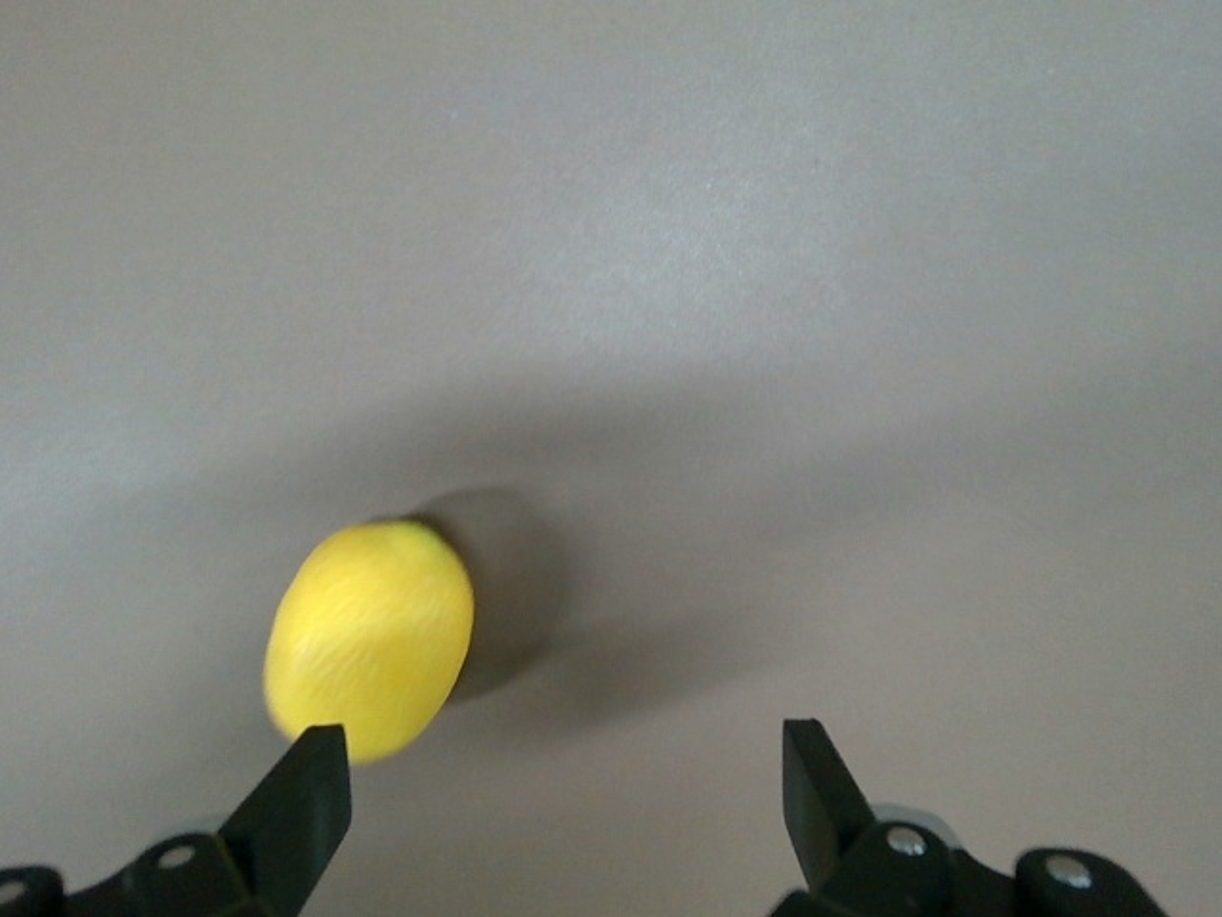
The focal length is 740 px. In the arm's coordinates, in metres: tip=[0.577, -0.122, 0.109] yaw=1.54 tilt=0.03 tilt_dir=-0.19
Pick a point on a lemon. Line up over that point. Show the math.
Lemon: pixel (373, 637)
Going straight down, the gripper lands at: (585, 574)
Offset right in the picture ≈ -0.062 m
Offset up in the picture ≈ -0.002 m
Picture right, in the arm's axes = (cos(yaw), sin(yaw)) = (cos(1.54), sin(1.54)) = (0.031, 1.000)
Picture up, in the arm's axes = (-sin(yaw), cos(yaw)) = (-1.000, 0.031)
Move = offset right × picture right + offset up × picture up = -0.062 × (0.031, 1.000) + (-0.002) × (-1.000, 0.031) = (0.000, -0.062) m
Goal = tip + move = (0.577, -0.122) + (0.000, -0.062) = (0.577, -0.184) m
Length of the move = √(0.000² + (-0.062)²) = 0.062 m
Lined up already (within 0.02 m)? 0.062 ≥ 0.02, so no
